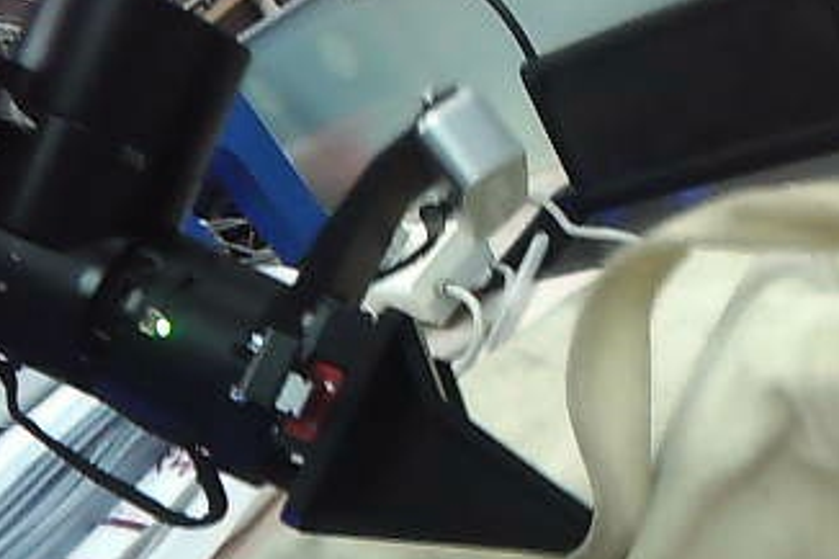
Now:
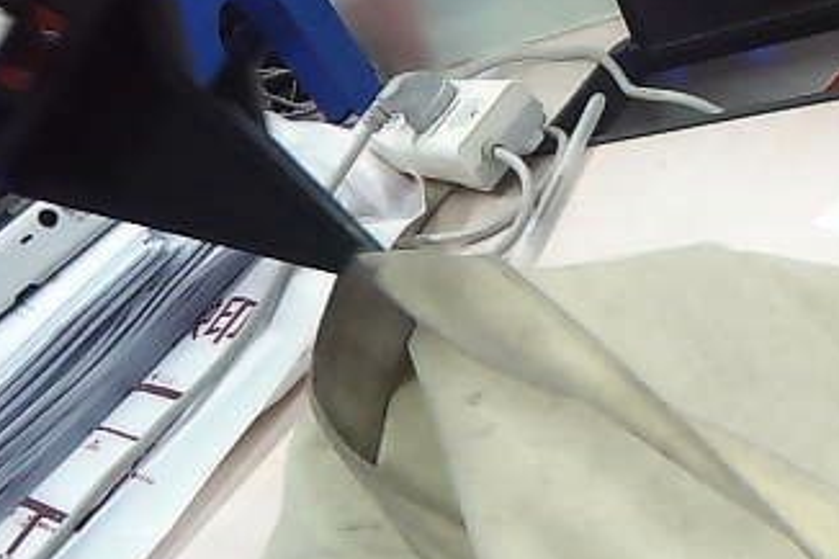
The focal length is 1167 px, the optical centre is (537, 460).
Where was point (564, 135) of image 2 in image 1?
[511, 271]
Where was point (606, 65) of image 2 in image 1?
[548, 208]
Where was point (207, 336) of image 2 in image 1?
[171, 470]
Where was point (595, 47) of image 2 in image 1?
[536, 192]
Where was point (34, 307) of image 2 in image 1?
out of view
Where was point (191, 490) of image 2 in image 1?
out of view
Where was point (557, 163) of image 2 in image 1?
[505, 296]
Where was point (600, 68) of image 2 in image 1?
[543, 211]
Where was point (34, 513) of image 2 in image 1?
out of view
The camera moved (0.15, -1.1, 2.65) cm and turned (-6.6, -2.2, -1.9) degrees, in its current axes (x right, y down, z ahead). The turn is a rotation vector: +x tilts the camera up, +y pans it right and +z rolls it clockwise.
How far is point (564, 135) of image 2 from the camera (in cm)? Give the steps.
Match in image 1: (511, 271)
Lens distortion: small
With the camera's turn undone = (511, 271) rotated by (6.6, 2.2, 1.9) degrees = (564, 130)
Disparity in y = 130 - 135 = -5 px, too small to triangulate
Depth by eye ≈ 67.7 cm
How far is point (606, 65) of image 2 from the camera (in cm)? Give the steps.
Match in image 1: (548, 208)
Lens distortion: small
With the camera's turn undone = (548, 208) rotated by (6.6, 2.2, 1.9) degrees = (605, 64)
Disparity in x = 605 - 606 = -1 px, too small to triangulate
Depth by eye ≈ 73.3 cm
